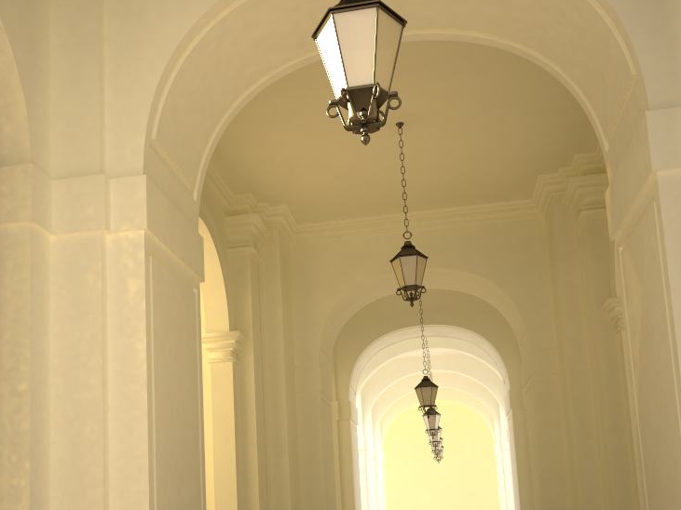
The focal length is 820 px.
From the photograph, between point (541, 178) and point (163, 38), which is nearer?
point (163, 38)

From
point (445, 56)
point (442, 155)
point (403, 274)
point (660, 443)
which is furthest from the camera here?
point (442, 155)

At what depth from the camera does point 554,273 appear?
541 inches

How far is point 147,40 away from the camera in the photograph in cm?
660

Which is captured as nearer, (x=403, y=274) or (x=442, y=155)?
(x=403, y=274)

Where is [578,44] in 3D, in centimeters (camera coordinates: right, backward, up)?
(185, -689, 161)

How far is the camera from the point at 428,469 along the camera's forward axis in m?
39.2

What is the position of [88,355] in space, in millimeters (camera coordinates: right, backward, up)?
(-1831, -5793, -714)

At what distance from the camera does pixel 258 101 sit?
10.7m

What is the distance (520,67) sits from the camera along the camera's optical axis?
34.2ft

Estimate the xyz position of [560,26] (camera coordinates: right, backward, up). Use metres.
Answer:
(1.71, -6.94, 1.76)

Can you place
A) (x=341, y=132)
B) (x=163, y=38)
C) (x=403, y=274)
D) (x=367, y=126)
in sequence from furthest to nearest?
(x=341, y=132) → (x=403, y=274) → (x=163, y=38) → (x=367, y=126)

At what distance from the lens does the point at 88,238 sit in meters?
6.07

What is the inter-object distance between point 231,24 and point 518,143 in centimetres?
647

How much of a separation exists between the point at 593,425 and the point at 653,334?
22.9 feet

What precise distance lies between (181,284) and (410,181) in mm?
7110

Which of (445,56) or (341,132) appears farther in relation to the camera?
(341,132)

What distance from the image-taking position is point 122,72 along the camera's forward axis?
21.5 ft

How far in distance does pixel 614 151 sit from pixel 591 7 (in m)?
1.15

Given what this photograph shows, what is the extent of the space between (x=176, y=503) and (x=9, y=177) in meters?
2.71

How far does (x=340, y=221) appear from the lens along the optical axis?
1485cm

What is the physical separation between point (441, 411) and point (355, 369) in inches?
866

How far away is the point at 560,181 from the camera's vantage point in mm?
13543
